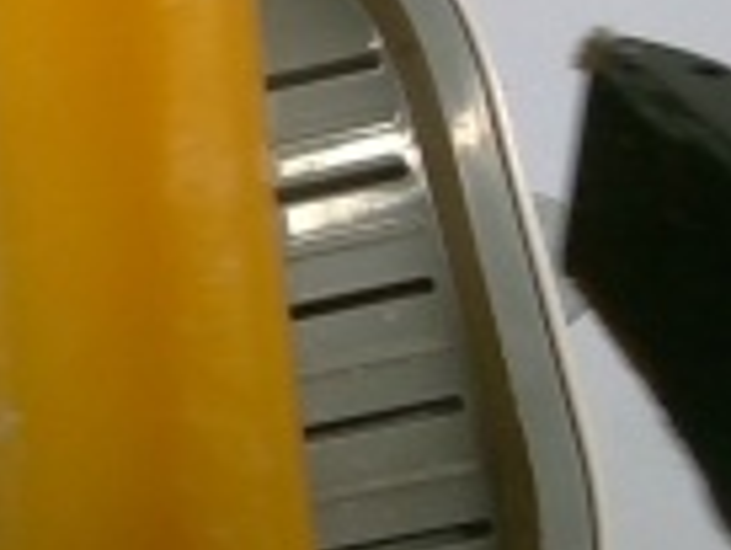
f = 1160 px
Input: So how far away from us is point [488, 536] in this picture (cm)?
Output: 16.2 cm
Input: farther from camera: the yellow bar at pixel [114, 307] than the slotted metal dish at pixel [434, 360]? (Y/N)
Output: N
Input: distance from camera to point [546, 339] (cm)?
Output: 16.1 cm
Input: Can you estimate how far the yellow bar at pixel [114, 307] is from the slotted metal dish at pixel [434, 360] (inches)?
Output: 3.0 in
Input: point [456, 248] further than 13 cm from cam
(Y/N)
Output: Y
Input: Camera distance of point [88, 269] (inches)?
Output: 3.7 in
